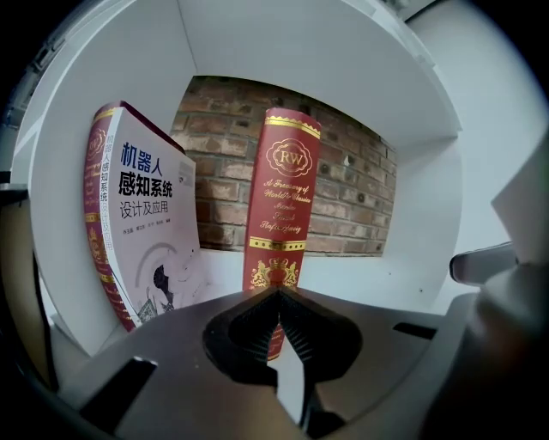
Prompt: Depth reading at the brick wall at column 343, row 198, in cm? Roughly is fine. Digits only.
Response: 40

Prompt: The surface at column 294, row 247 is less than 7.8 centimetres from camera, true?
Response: no

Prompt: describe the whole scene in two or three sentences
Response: A fisheye view looks into a white shelf compartment with a brick-patterned panel at the back. A red book with gold decoration stands upright near the middle, and a white-covered book with Chinese text leans next to another red spine on the left. The dark gripper fingers reach in from the bottom of the frame.

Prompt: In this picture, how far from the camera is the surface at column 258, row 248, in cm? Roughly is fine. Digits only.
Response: 11

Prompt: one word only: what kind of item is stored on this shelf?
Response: Books

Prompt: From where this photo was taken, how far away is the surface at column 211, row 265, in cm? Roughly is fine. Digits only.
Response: 27

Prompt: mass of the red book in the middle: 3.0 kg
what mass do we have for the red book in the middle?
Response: The red book in the middle has a listed mass of 3.0 kg.

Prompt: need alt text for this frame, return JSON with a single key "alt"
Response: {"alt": "Wrist-camera view of a gripper in front of a white shelf holding books, with a brick-patterned backing"}

